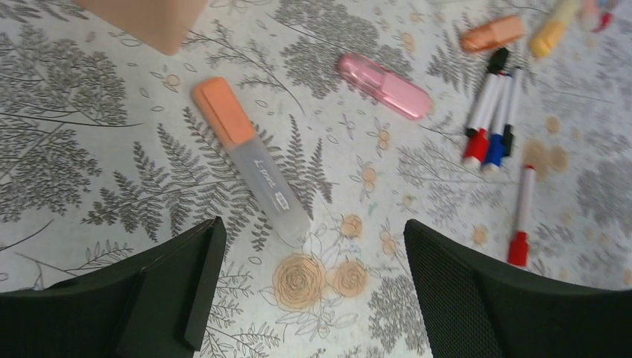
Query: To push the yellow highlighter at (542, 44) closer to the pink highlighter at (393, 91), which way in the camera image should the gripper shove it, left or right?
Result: Left.
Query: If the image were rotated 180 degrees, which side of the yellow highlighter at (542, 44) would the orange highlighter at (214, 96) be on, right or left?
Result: Right.
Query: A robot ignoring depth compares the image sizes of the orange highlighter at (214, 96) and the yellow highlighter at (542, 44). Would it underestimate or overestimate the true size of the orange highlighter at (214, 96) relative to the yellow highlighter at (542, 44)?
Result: Overestimate.
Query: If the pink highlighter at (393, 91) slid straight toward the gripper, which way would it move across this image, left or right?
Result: Left.
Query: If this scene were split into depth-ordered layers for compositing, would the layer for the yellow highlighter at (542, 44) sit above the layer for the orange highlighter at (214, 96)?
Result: No.
